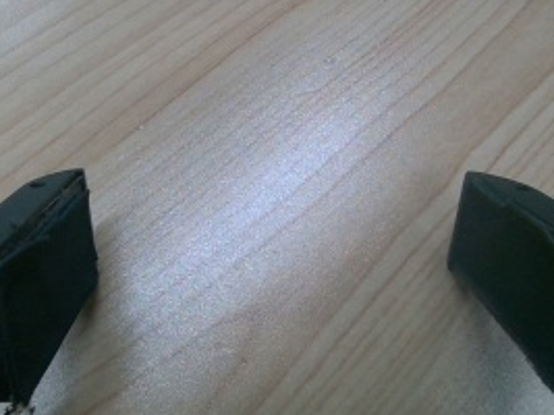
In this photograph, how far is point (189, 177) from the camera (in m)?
0.11

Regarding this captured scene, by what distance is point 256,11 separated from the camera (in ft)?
0.44

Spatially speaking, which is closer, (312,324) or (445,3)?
(312,324)

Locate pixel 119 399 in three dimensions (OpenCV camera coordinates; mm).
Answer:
(-32, 38, 88)

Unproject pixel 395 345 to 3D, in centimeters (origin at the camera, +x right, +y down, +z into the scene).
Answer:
(2.5, 2.9, 9.7)

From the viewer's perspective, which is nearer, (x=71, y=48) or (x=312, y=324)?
(x=312, y=324)

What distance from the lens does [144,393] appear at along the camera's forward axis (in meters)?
0.09

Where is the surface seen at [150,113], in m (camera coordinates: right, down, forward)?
(-0.033, -0.025, 0.116)

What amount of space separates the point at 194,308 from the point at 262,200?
0.099ft

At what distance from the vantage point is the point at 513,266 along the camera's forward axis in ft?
0.26

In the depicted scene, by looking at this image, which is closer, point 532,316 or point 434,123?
point 532,316

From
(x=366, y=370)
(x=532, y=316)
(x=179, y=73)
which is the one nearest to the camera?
(x=532, y=316)

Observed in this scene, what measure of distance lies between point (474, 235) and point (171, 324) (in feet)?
0.21

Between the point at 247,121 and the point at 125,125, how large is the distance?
0.03 metres

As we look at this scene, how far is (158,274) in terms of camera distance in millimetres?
99

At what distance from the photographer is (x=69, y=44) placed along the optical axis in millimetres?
124

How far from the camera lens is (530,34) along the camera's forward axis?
0.456 ft

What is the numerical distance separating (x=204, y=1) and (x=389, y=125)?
0.220ft

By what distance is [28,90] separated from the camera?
0.12 m

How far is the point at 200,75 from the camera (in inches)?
4.83

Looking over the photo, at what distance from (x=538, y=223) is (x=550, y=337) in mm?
17

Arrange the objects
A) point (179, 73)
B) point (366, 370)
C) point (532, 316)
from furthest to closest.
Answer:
point (179, 73)
point (366, 370)
point (532, 316)

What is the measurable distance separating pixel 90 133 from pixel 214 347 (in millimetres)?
62
